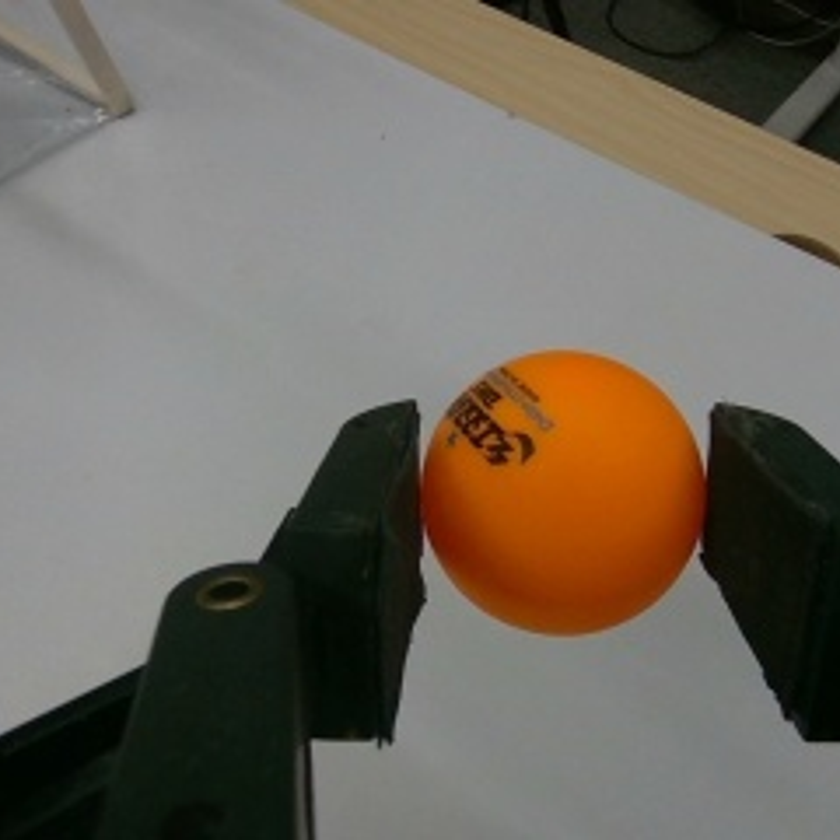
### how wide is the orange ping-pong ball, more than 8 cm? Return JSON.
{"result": false}

